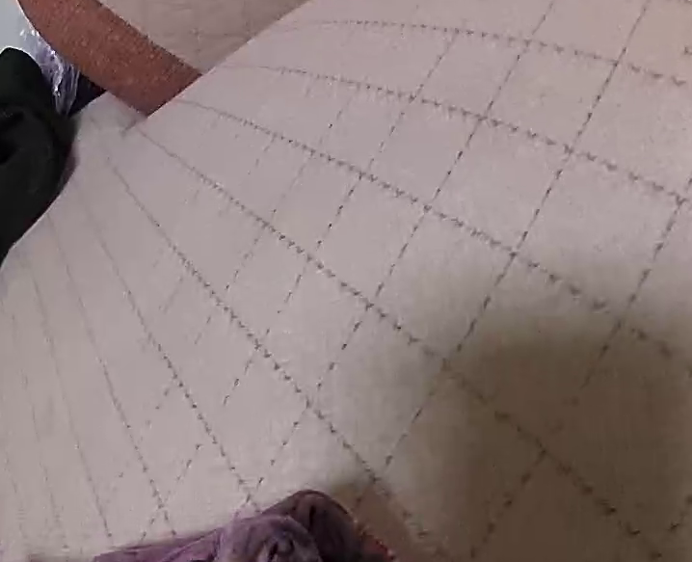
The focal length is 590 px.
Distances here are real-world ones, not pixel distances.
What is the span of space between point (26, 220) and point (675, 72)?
1.418 ft

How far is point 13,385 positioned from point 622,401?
37.0cm

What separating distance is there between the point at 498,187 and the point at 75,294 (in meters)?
0.271

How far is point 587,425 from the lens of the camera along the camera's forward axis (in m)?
0.119

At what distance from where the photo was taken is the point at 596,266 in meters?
0.136

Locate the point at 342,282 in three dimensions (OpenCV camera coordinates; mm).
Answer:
(-1, 1, 191)

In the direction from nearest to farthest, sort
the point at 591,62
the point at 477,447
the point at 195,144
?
1. the point at 477,447
2. the point at 591,62
3. the point at 195,144

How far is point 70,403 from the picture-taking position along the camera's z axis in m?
0.280

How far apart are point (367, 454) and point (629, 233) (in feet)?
0.292

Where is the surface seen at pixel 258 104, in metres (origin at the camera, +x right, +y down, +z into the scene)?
(-0.042, -0.092, 0.293)

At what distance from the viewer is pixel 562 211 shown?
150 millimetres

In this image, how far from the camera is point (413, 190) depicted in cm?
19.0

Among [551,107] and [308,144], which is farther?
[308,144]

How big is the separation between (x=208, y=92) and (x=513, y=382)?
0.923 ft

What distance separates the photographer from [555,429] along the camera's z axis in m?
0.124

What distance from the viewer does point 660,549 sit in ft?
0.314

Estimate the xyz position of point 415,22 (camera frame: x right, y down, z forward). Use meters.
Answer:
(0.032, -0.114, 0.240)

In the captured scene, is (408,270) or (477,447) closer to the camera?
(477,447)

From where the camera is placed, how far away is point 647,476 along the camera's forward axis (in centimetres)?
10.5

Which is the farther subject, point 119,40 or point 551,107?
point 119,40

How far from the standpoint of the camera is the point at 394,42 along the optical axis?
0.794 feet

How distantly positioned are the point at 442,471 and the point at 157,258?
19.8 cm

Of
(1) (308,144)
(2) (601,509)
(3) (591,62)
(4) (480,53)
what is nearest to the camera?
(2) (601,509)
